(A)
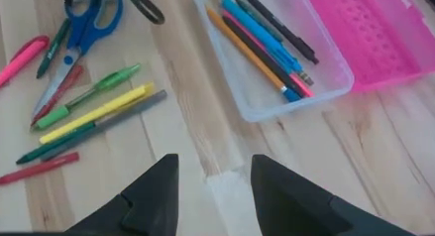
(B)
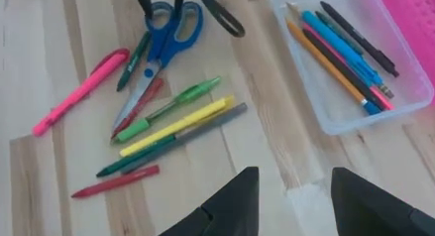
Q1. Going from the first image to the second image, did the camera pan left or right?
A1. left

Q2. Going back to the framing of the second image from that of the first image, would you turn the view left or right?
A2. left

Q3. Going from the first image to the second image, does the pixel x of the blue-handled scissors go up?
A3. yes

